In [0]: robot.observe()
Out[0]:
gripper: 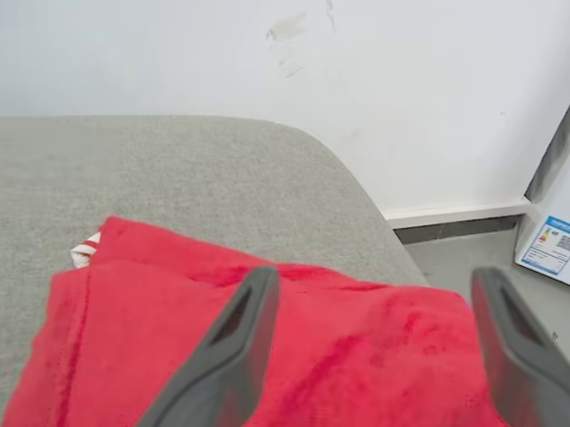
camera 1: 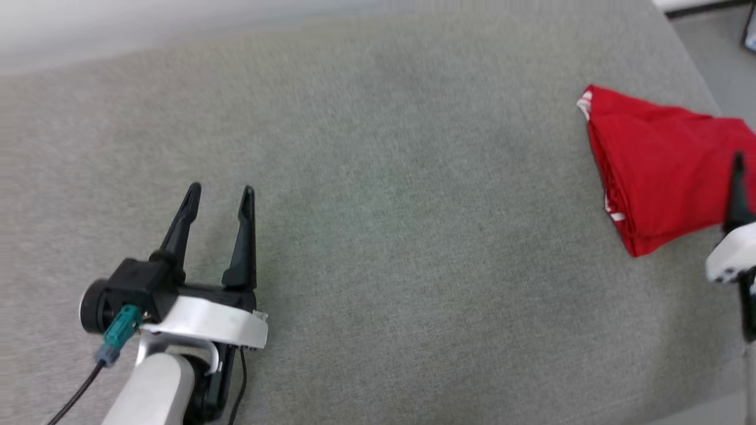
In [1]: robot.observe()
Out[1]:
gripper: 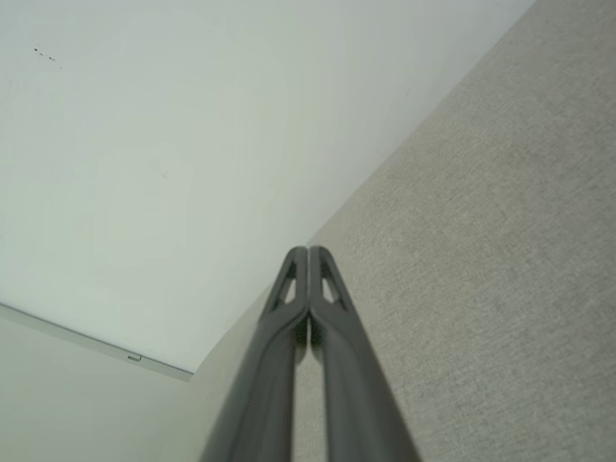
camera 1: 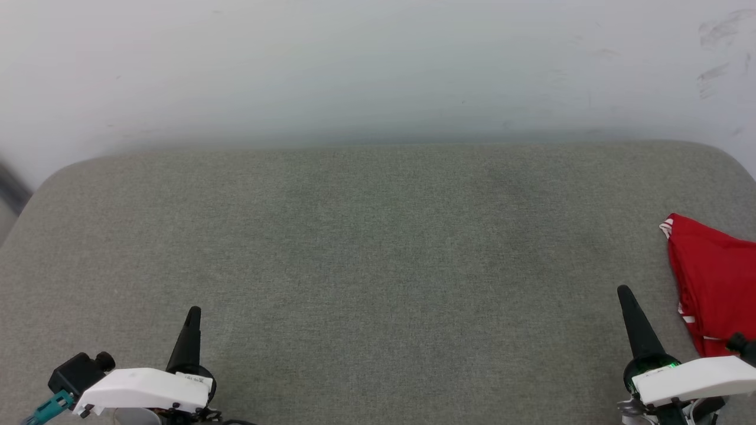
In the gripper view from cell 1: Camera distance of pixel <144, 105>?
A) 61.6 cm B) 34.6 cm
A) 61.6 cm
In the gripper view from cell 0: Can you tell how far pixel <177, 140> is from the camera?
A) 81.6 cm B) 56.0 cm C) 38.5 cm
C) 38.5 cm
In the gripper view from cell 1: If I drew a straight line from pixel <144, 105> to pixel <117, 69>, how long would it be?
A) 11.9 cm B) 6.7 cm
B) 6.7 cm
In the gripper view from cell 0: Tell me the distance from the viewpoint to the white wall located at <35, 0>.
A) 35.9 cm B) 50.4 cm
B) 50.4 cm
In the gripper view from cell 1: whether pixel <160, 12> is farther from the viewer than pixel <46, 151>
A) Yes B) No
B) No
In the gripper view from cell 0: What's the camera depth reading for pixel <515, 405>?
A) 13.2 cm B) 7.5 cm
B) 7.5 cm
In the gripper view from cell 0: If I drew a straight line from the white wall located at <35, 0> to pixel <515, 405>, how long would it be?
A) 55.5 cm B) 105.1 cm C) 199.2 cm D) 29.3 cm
A) 55.5 cm
